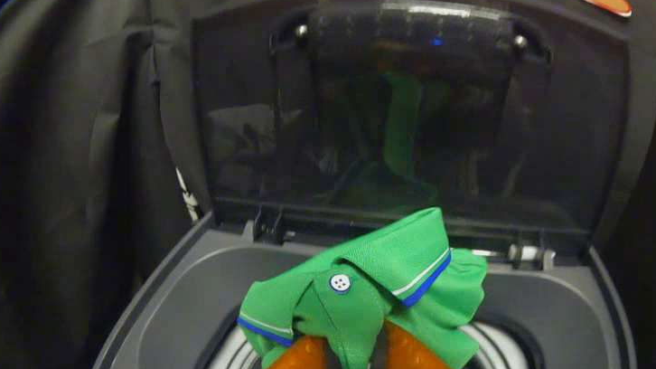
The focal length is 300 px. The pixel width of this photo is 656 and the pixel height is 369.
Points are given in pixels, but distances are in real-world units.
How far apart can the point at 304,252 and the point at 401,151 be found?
116 mm

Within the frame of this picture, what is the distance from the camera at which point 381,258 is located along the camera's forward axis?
13.3 cm

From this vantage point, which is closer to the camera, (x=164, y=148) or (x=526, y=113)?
(x=526, y=113)

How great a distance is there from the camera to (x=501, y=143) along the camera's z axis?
185 millimetres

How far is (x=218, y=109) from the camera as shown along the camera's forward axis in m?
0.235

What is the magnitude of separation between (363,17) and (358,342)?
22.6 cm

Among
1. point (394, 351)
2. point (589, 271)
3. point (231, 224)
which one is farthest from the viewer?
point (231, 224)

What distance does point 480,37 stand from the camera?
16.0 centimetres

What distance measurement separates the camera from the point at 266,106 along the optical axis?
22.5 centimetres

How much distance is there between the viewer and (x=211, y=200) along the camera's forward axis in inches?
10.50

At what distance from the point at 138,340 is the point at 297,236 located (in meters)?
0.166

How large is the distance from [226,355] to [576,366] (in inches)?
11.11

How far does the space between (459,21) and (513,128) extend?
9.6 cm

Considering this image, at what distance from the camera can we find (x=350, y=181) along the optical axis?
0.759 ft

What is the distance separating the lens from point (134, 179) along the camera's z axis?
0.607m

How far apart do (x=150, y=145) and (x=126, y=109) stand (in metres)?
0.119

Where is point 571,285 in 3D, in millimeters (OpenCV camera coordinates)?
(187, 86, 158)

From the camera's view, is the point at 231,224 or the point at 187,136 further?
the point at 187,136

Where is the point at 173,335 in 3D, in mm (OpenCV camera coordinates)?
(-121, 126, 174)

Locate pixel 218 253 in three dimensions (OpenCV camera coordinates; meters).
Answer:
(-0.093, 0.064, 0.230)

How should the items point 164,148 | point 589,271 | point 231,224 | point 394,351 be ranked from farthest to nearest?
point 164,148, point 231,224, point 589,271, point 394,351

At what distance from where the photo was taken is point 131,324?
157 mm

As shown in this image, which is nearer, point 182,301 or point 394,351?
point 394,351
